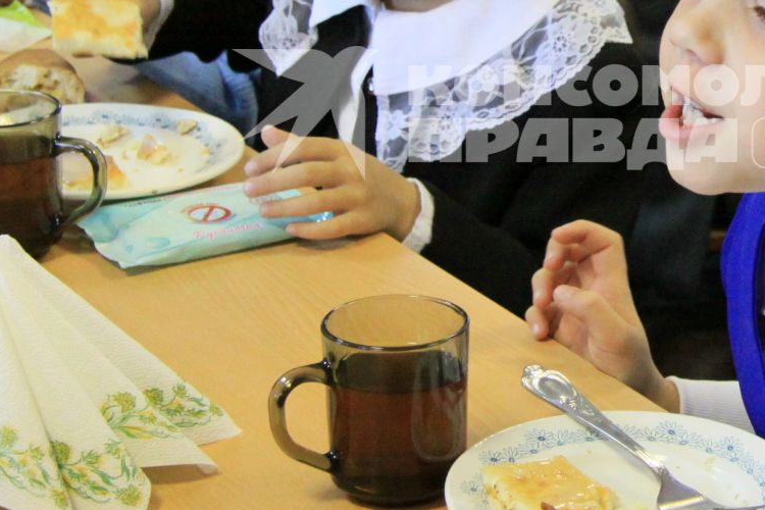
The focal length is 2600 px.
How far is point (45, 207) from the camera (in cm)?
158.0
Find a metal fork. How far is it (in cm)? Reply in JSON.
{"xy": [613, 434], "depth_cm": 136.0}
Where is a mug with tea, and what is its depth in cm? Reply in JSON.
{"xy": [387, 398], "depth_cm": 130.0}
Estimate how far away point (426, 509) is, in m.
1.310
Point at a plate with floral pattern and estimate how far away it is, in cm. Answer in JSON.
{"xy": [635, 492], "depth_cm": 132.1}
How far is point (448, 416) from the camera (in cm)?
131.4
